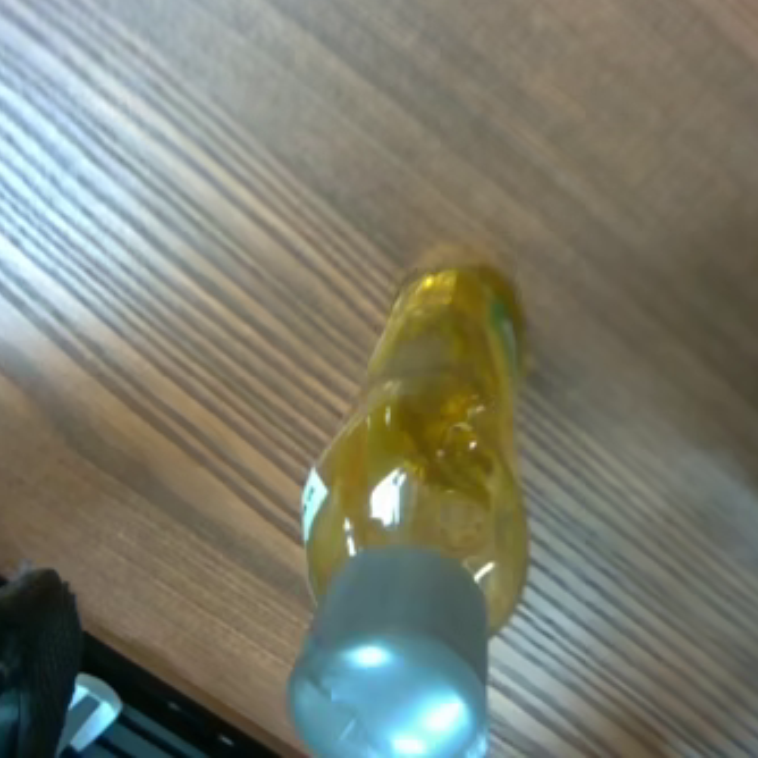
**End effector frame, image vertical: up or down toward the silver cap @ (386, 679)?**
down

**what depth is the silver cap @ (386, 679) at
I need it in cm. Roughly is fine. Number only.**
11

